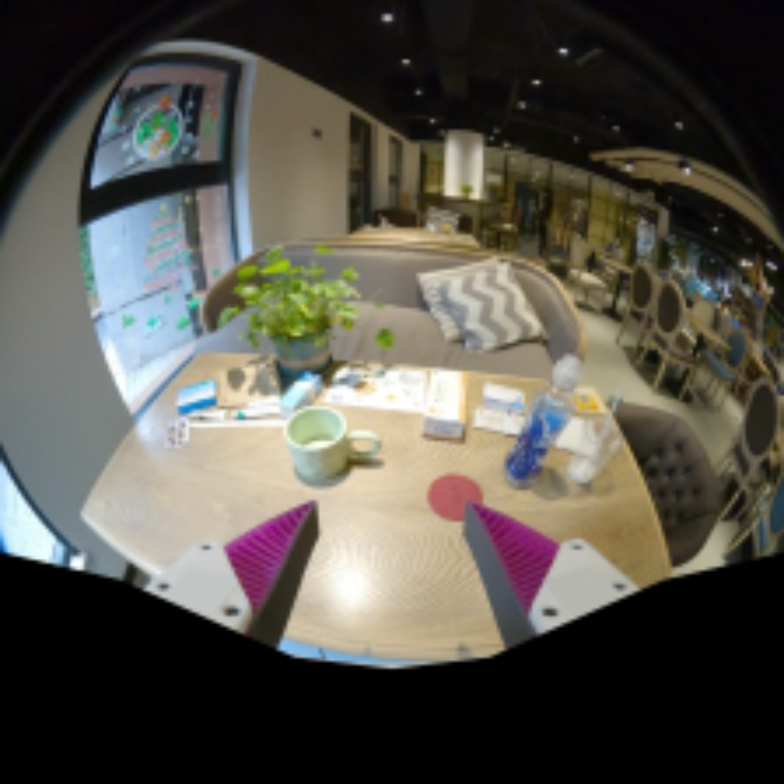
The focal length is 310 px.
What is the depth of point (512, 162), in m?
4.46
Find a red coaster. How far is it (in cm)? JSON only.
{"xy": [446, 495], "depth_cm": 47.1}
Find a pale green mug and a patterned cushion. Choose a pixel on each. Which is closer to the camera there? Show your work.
Pale green mug: pixel (327, 432), depth ≈ 53.4 cm
Patterned cushion: pixel (491, 313), depth ≈ 130.0 cm
Depths: 53.4 < 130.0
Answer: pale green mug
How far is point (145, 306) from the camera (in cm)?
105.8
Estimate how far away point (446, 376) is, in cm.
64.6
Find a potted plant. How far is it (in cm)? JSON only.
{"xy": [292, 306], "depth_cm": 58.2}
